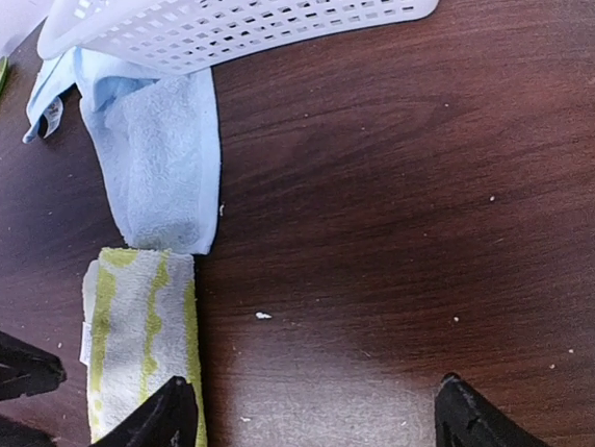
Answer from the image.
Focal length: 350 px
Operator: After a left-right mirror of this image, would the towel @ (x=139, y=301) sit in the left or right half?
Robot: right
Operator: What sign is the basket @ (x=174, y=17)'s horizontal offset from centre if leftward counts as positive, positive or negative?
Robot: positive
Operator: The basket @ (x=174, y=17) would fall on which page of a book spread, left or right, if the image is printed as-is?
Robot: left
